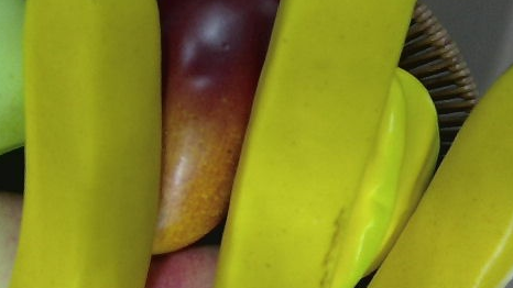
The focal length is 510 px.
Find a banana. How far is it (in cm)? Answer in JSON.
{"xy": [93, 25], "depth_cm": 13.5}
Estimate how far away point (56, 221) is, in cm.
15.0
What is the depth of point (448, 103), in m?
0.204
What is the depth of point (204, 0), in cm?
17.5
